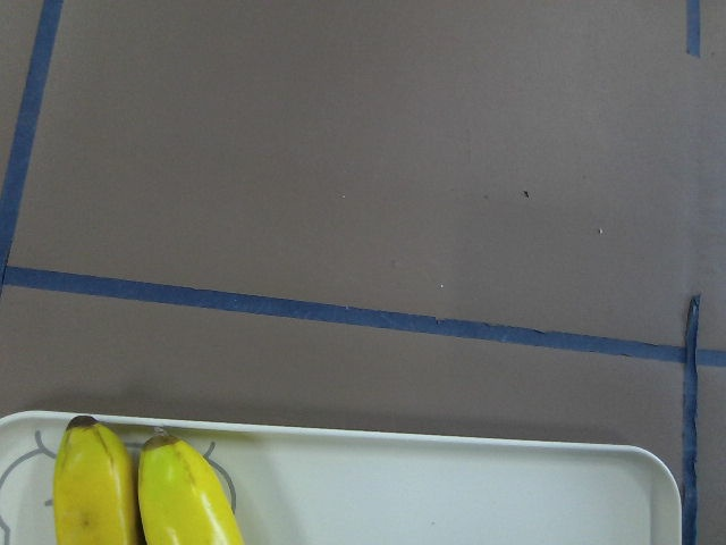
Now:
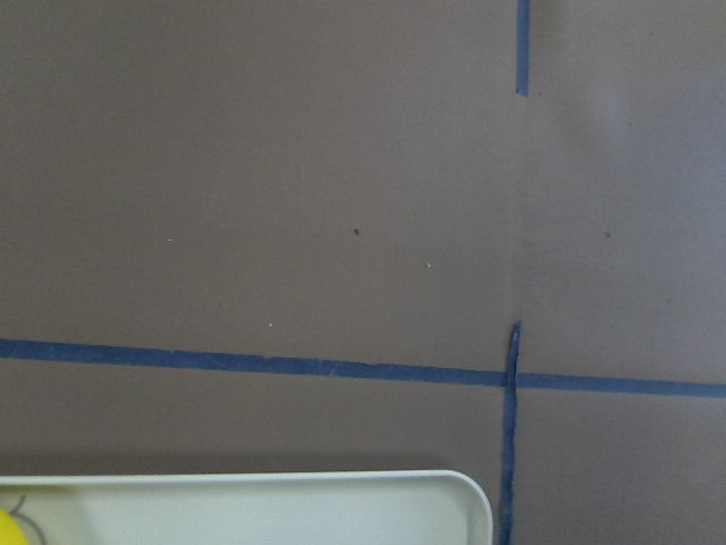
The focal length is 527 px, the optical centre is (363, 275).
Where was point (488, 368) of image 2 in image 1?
[666, 342]
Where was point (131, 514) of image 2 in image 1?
[310, 469]
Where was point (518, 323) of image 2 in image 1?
[697, 296]
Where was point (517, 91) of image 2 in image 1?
[688, 52]
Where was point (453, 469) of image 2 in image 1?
[631, 447]
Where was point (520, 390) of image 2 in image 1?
[700, 367]
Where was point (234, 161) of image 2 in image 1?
[405, 121]
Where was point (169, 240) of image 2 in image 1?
[344, 197]
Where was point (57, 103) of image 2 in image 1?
[241, 63]
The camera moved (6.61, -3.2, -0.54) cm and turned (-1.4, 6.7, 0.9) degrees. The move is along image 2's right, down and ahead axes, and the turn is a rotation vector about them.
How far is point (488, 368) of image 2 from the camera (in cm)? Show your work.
In image 1: (666, 342)
Lens distortion: small
Corrected for the turn = (666, 342) rotated by (1.4, -6.7, -0.9) degrees = (589, 321)
Disparity in x = 589 - 488 = 101 px
Pixels from centre = 589 - 363 = 226 px
Depth = (focal length · move right - pixels from centre · move ahead) / disparity = (527 · 6.61 - 226 · (-0.54)) / 101 = (3483.47 - (-122.04)) / 101 = 3605.51 / 101 = 35.7 cm
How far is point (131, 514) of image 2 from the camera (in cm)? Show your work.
In image 1: (310, 469)
Lens distortion: small
Corrected for the turn = (310, 469) rotated by (1.4, -6.7, -0.9) degrees = (250, 459)
Disparity in x = 250 - 131 = 119 px
Pixels from centre = 250 - 363 = -113 px
Depth = (focal length · move right - pixels from centre · move ahead) / disparity = (527 · 6.61 - (-113) · (-0.54)) / 119 = (3483.47 - 61.02) / 119 = 3422.45 / 119 = 28.8 cm
